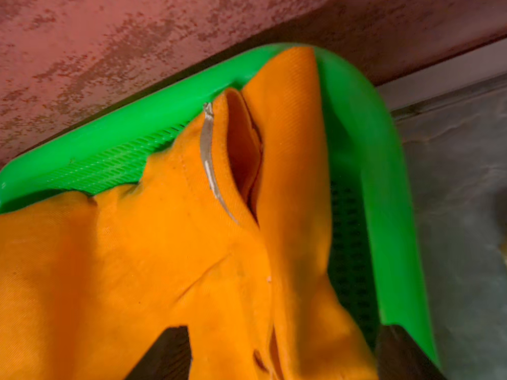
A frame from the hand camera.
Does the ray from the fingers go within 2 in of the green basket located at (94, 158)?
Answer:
Nope.
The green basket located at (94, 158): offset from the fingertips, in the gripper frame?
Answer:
Left 5.2 in, down 0.9 in, forward 6.0 in.
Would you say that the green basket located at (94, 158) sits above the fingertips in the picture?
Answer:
Yep.
